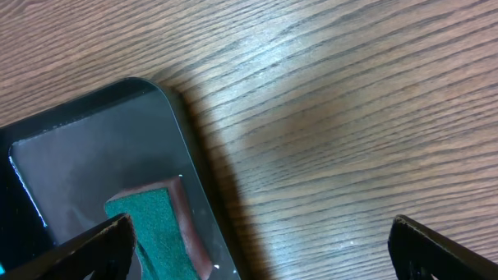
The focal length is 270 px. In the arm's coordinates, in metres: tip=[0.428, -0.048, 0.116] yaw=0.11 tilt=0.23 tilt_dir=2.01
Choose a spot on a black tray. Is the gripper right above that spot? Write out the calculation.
Black tray: at (110, 143)
Spot straight below the gripper: (272, 143)
Offset right in the image ≈ -0.136 m
Offset up in the image ≈ -0.004 m
Image right, in the arm's axes = (cos(yaw), sin(yaw)) = (cos(0.11), sin(0.11)) = (0.994, 0.110)
Image up, in the arm's axes = (-sin(yaw), cos(yaw)) = (-0.110, 0.994)
Move = offset right * image right + offset up * image up = -0.136 * (0.994, 0.110) + (-0.004) * (-0.110, 0.994) = (-0.135, -0.019) m
Goal = tip + move = (0.428, -0.048) + (-0.135, -0.019) = (0.293, -0.067) m
Length of the move = sqrt((-0.135)^2 + (-0.019)^2) = 0.136 m
Lined up (within 0.02 m)? 0.136 >= 0.02, so no
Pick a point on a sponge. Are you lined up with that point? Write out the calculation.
Sponge: at (172, 254)
Spot straight below the gripper: (272, 143)
Offset right in the image ≈ -0.075 m
Offset up in the image ≈ -0.085 m
Image right, in the arm's axes = (cos(yaw), sin(yaw)) = (cos(0.11), sin(0.11)) = (0.994, 0.110)
Image up, in the arm's axes = (-sin(yaw), cos(yaw)) = (-0.110, 0.994)
Move = offset right * image right + offset up * image up = -0.075 * (0.994, 0.110) + (-0.085) * (-0.110, 0.994) = (-0.065, -0.093) m
Goal = tip + move = (0.428, -0.048) + (-0.065, -0.093) = (0.363, -0.141) m
Length of the move = sqrt((-0.065)^2 + (-0.093)^2) = 0.113 m
Lined up (within 0.02 m)? 0.113 >= 0.02, so no
